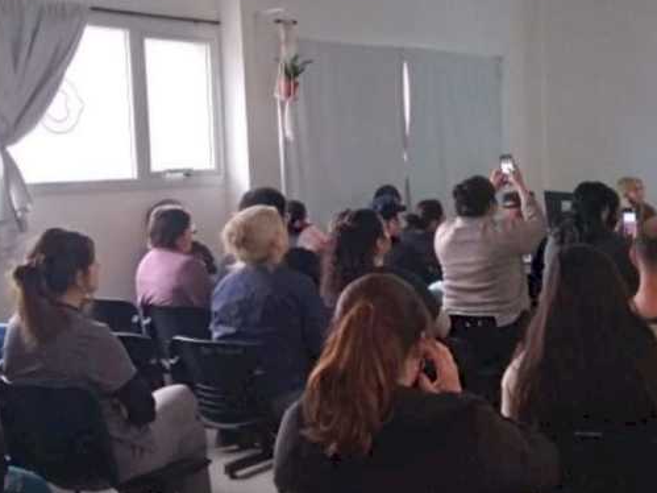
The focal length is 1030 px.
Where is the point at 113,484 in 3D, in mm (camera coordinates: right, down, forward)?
(-641, 712, 3104)

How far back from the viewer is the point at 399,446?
5.86 feet

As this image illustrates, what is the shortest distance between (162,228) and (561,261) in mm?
2986

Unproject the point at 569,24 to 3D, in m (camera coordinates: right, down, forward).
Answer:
(2.21, -2.03, 9.39)

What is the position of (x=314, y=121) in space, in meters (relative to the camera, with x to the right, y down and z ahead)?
(-0.10, -0.88, 7.36)

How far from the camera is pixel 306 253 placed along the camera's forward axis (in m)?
4.96

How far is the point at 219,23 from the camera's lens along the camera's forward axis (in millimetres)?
6875

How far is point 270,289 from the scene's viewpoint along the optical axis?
12.9 feet

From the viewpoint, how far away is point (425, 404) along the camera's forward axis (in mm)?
1807

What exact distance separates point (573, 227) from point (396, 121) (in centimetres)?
346

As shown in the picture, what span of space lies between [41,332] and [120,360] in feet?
0.84

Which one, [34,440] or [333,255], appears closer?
[34,440]

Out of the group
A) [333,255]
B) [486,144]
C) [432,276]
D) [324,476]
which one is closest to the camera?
[324,476]

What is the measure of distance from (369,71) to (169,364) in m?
3.88

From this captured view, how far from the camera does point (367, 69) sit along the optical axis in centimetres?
782

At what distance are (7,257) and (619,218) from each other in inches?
128

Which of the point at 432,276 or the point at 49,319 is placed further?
the point at 432,276

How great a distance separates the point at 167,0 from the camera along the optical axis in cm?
656

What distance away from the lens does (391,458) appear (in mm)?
1788

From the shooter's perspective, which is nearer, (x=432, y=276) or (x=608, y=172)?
(x=432, y=276)

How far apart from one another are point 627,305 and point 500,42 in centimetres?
727

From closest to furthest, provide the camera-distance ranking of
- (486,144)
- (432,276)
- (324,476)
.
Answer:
(324,476)
(432,276)
(486,144)

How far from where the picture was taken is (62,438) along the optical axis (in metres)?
3.11
